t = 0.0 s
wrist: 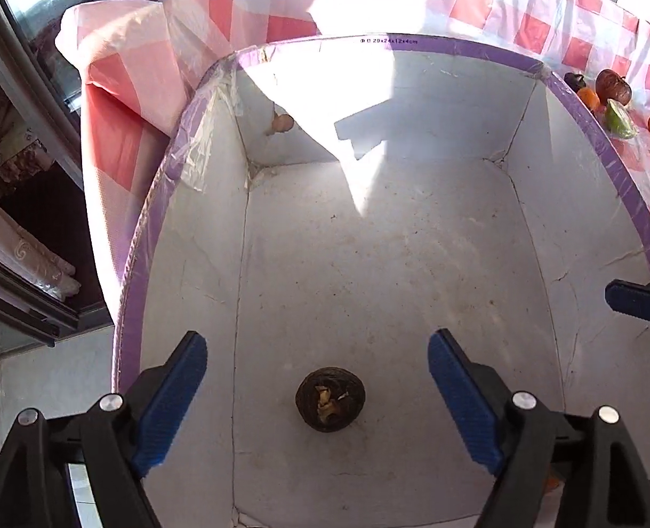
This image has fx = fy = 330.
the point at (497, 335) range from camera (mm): 211
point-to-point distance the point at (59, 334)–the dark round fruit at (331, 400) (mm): 1282
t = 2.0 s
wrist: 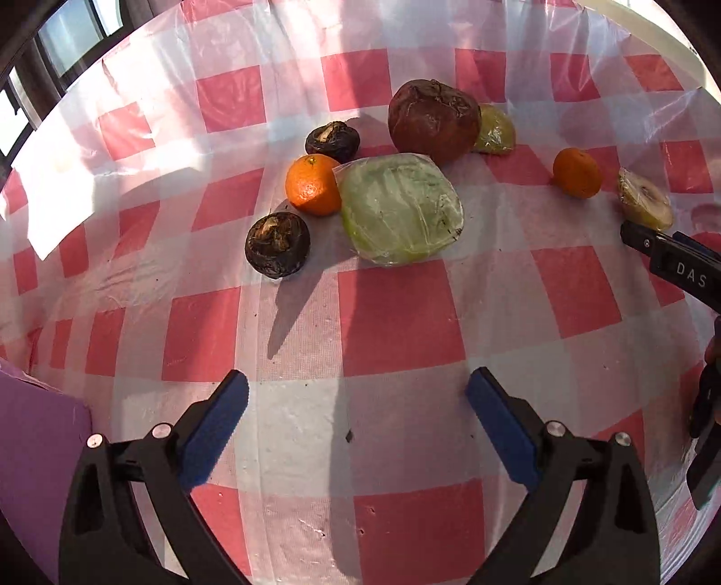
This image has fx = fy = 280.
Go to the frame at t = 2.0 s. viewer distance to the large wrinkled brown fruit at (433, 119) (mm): 135
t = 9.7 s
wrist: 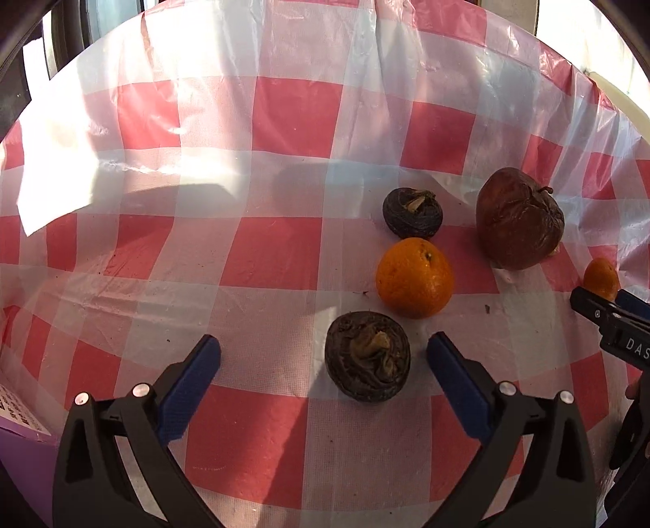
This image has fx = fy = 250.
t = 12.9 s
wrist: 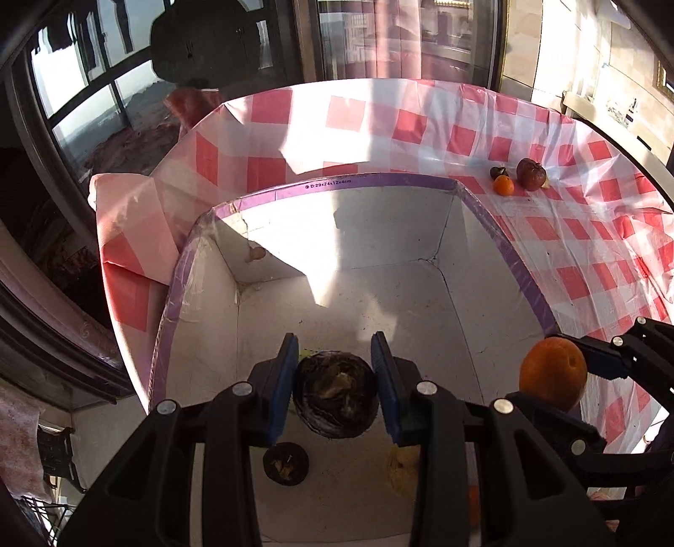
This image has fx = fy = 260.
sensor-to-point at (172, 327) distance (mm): 154
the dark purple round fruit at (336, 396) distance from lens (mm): 94
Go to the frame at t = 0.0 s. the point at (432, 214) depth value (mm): 255
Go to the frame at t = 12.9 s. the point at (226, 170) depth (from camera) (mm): 304
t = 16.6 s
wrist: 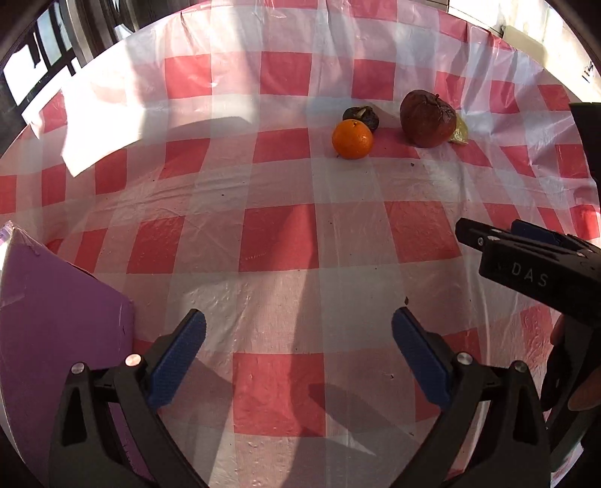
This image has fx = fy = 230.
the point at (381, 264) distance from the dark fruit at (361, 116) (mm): 157
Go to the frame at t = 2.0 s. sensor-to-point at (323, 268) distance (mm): 150
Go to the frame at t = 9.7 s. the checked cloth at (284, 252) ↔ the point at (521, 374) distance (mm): 159
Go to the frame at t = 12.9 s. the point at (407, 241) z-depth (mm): 278
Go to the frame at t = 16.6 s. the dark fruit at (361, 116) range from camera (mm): 208
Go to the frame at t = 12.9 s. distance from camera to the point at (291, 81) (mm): 336
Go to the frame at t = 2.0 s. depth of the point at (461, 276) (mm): 139
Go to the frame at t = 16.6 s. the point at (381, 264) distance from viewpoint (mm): 155
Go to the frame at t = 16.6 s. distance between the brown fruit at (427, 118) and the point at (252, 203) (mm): 186
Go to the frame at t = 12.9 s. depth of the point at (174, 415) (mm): 62
